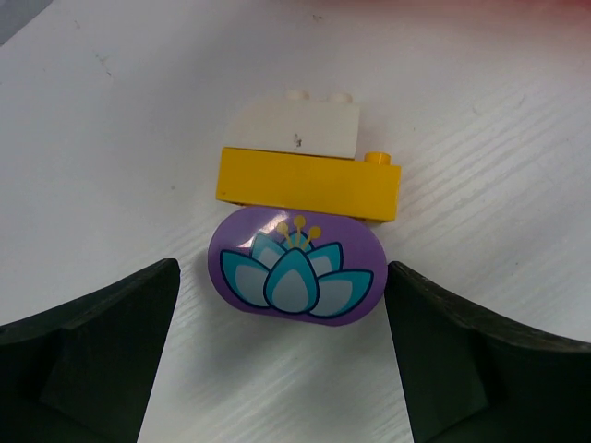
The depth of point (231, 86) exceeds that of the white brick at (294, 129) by 3.5 cm.
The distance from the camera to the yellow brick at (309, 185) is 12.0 cm.
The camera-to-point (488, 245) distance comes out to 14.2 cm.
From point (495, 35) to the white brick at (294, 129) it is 9.4 cm.
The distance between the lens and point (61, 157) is 16.7 cm.
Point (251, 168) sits 12.3 cm from the camera.
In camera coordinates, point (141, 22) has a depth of 16.3 cm.
